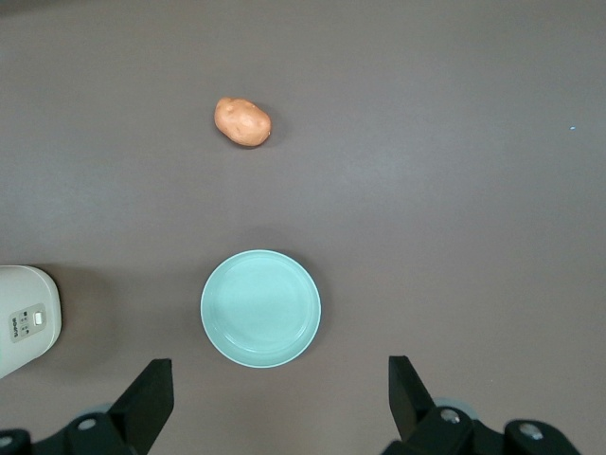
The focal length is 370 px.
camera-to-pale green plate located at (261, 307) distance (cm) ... 62
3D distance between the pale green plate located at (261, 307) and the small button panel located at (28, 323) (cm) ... 35
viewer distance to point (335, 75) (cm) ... 61
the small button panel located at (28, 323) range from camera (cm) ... 54
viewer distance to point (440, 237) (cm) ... 62
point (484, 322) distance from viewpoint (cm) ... 63
